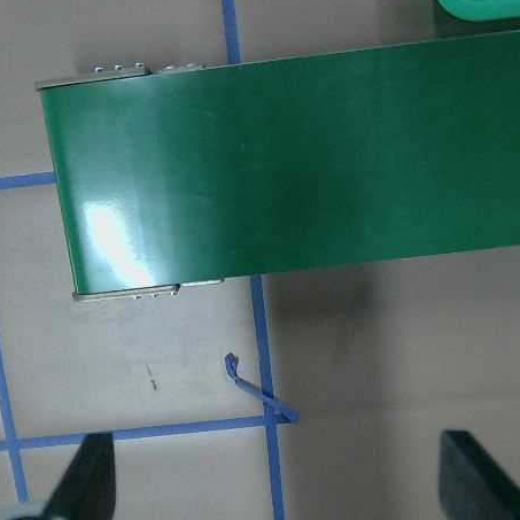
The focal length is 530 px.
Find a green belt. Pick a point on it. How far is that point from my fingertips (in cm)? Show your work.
Where the fingertips would meet: at (279, 437), depth ~ 16.0 cm
Green belt: at (445, 146), depth ~ 37.2 cm
Ahead = object depth - fingertip depth = 37.2 - 16.0 = 21.2 cm
Right of the fingertips ~ 13.2 cm
Down from the fingertips ~ -12.7 cm
Straight-line distance = sqrt(ahead**2 + right**2 + down**2) = sqrt(21.2**2 + 13.2**2 + (-12.7)**2) = 28.0 cm
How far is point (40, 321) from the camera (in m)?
0.473
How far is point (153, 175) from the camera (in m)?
0.378
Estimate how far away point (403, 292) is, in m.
0.465
